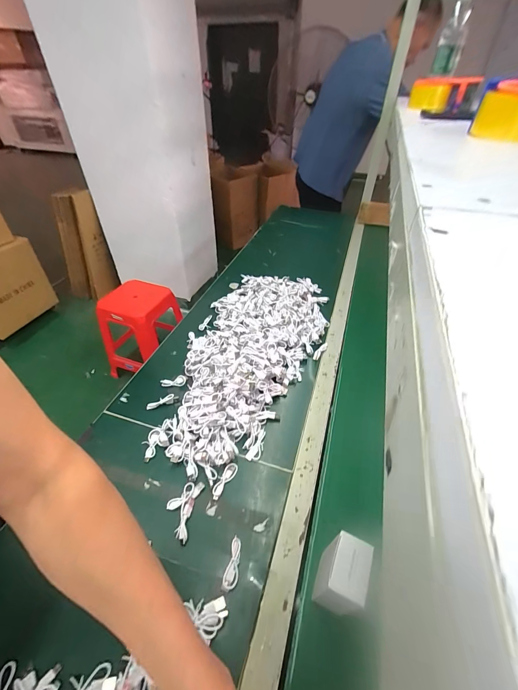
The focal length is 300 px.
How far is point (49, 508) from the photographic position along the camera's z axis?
255mm

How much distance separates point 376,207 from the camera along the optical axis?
134.3cm

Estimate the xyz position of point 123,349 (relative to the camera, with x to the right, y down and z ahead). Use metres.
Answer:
(-0.729, 0.022, 1.586)

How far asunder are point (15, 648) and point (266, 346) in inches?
22.50

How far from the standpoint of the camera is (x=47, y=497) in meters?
0.255

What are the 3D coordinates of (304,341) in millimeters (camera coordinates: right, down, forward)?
(116, -9, 755)

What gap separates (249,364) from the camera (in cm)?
62.0

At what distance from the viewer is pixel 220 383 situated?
0.595m

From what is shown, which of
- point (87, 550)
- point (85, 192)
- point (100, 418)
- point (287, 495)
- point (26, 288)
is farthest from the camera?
point (26, 288)

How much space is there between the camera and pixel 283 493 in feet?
1.608

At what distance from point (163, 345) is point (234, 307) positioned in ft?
0.728

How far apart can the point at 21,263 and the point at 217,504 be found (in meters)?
2.105

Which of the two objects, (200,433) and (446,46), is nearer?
(200,433)

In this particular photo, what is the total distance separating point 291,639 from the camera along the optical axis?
375 mm

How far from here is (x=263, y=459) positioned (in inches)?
21.21

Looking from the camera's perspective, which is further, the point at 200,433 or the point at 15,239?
the point at 15,239

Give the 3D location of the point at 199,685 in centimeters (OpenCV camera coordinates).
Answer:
(-4.7, 27.1, 23.5)

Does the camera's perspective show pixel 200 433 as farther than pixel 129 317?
No

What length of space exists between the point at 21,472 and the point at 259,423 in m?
0.395

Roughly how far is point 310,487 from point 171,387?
35.1cm

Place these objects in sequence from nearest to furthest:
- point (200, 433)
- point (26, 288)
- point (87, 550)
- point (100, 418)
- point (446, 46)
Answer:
point (87, 550), point (200, 433), point (100, 418), point (446, 46), point (26, 288)

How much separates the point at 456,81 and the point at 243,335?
0.824 m

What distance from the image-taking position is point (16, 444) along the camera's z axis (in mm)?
233
